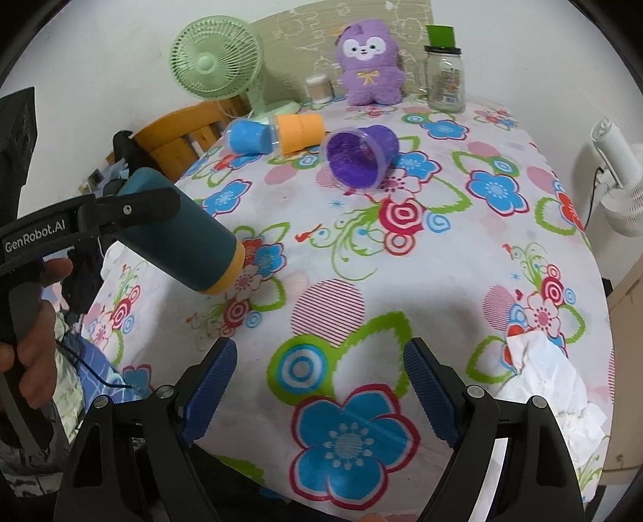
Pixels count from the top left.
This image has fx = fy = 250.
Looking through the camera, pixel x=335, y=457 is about 13.0cm away.
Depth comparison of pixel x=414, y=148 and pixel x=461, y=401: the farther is pixel x=414, y=148.
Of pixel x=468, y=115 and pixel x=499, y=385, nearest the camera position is pixel x=499, y=385.
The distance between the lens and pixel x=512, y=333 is 14.0cm.
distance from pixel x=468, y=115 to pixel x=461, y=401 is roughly 50.9cm
